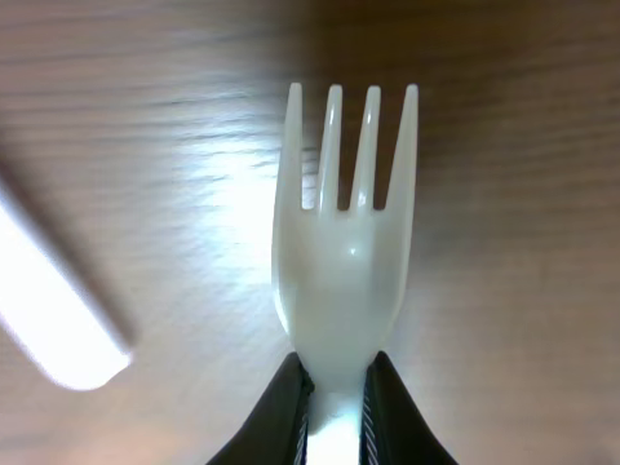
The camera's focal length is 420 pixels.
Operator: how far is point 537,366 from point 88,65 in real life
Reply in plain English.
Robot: It comes to 14.0 centimetres.
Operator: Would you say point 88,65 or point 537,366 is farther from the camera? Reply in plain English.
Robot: Point 537,366 is the more distant one.
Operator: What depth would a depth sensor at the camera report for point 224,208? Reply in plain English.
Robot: It's 10.2 centimetres away.
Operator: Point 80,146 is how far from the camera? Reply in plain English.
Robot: It's about 9.7 centimetres away.
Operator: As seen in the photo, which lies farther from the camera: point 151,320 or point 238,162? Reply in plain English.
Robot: Point 151,320 is the more distant one.
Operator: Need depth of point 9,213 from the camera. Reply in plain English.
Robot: About 11.0 centimetres from the camera.
